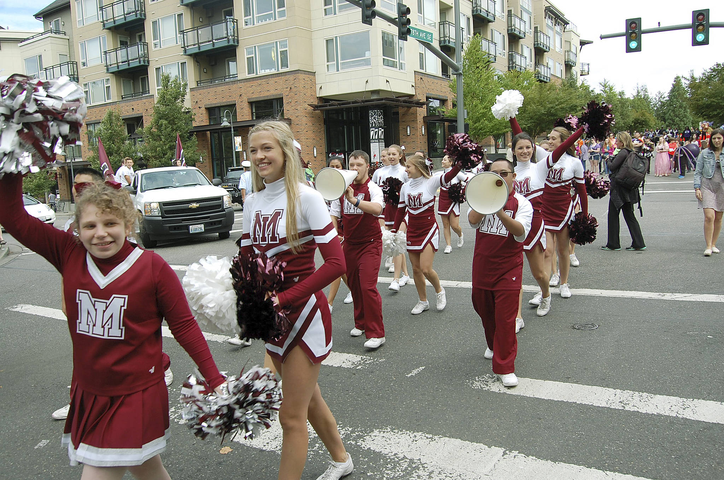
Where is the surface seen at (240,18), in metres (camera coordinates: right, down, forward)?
(-7.49, -13.65, 33.94)

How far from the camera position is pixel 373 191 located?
553cm

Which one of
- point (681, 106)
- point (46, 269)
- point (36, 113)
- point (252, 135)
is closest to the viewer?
point (36, 113)

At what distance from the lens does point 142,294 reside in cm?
226

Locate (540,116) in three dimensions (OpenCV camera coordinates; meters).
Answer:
(13.48, -9.32, 41.59)

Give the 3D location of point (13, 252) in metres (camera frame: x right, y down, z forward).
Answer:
(-8.91, 0.32, 14.09)

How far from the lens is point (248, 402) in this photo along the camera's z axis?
7.19ft

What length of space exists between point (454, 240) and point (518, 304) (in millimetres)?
7080

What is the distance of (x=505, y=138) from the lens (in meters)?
51.2

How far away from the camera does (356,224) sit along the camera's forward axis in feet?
17.9

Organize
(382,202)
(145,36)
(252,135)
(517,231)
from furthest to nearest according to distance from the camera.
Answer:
(145,36) → (382,202) → (517,231) → (252,135)

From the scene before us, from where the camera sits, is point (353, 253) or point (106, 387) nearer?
point (106, 387)

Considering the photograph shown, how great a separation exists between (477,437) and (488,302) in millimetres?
1236

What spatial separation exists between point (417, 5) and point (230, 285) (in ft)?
115

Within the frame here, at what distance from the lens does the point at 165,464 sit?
3.32m

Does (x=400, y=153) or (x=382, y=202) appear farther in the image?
(x=400, y=153)

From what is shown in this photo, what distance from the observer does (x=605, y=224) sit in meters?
12.3

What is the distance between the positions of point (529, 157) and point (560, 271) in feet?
5.02

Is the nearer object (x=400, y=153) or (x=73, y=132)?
(x=73, y=132)

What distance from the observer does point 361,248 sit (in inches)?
216

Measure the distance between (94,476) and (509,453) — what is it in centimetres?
224

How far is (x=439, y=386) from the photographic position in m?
4.32

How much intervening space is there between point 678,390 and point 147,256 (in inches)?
148
